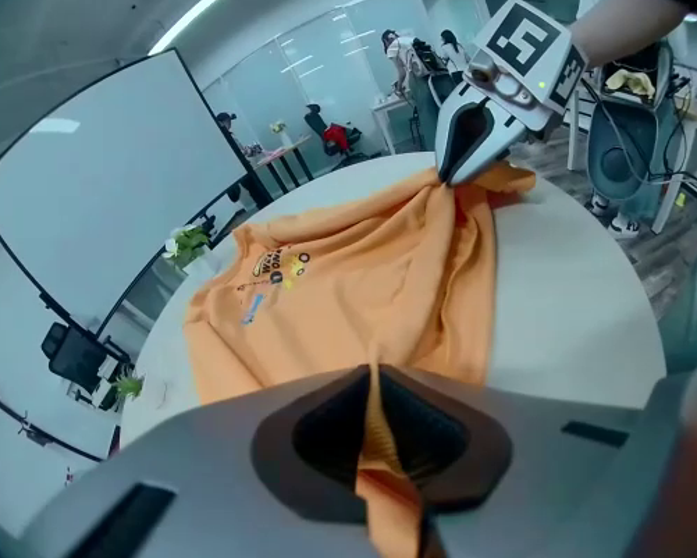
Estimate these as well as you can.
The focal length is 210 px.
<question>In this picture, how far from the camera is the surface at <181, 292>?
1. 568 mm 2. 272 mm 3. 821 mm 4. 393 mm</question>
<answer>1</answer>
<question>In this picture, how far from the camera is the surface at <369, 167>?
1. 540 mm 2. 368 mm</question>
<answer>1</answer>
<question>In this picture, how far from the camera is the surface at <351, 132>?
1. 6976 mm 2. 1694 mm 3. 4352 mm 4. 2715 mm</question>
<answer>4</answer>
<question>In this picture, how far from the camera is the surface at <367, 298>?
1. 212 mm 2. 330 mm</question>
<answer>1</answer>
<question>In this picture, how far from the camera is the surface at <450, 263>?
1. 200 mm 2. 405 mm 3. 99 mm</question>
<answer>1</answer>
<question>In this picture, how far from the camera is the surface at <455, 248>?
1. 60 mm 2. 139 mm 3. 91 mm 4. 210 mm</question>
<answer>4</answer>
